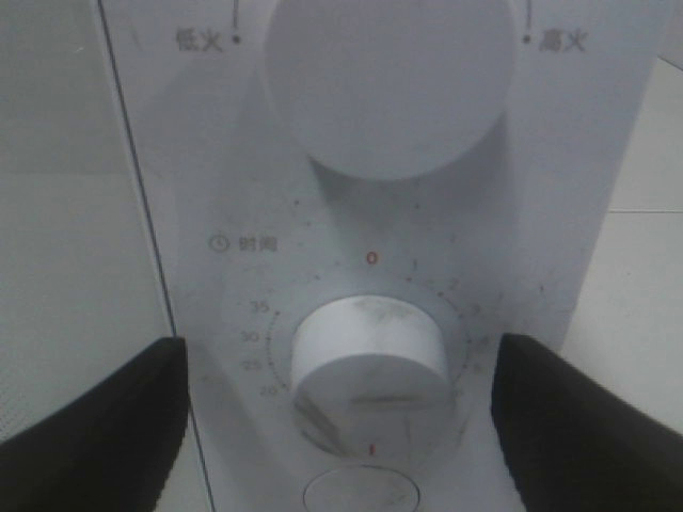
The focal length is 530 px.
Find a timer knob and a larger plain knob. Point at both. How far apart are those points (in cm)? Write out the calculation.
Timer knob: at (368, 367), depth ≈ 11.0 cm
Larger plain knob: at (391, 79), depth ≈ 7.7 cm
Offset in the image plane ≈ 5.0 cm
Depth offset = 11.0 - 7.7 = 3.3 cm
Distance = √(offset in the image plane² + depth offset²) = √(5.0² + 3.3²) = 6.0 cm
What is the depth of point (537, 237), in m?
0.112
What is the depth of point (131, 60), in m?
0.093
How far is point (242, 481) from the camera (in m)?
0.160
